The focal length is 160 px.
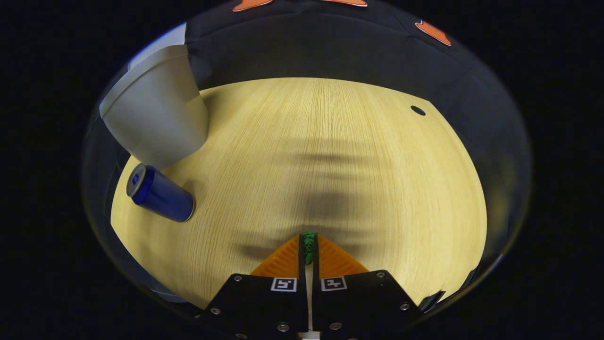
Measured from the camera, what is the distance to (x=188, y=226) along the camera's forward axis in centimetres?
16.7

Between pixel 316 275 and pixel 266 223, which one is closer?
pixel 316 275

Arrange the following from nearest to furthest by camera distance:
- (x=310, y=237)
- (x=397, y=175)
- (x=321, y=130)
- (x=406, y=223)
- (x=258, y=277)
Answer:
(x=258, y=277)
(x=310, y=237)
(x=406, y=223)
(x=397, y=175)
(x=321, y=130)

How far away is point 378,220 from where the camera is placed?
0.166 meters

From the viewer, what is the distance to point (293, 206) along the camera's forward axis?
0.602 ft

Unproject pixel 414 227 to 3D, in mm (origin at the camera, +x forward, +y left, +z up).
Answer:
(154, -154, -83)

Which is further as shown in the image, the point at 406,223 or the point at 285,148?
the point at 285,148

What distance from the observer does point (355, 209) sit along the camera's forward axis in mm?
176

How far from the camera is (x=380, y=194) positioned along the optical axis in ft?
0.606

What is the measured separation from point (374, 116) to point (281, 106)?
201mm

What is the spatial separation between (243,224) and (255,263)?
0.058 meters

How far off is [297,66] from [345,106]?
23.7cm

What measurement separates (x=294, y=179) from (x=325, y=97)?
25.3 centimetres

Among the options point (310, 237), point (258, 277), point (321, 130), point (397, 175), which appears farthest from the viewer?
point (321, 130)

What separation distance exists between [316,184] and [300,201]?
33 millimetres

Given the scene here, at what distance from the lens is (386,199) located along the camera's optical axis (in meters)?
0.179

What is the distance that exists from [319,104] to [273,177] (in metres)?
0.216

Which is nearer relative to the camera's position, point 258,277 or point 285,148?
point 258,277

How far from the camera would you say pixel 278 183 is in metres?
0.201

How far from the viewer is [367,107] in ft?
0.956

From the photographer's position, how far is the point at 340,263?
83 mm

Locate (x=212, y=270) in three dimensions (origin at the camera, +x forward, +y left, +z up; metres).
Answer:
(0.135, 0.121, -0.146)

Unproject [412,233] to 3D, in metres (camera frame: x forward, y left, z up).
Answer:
(0.150, -0.149, -0.090)
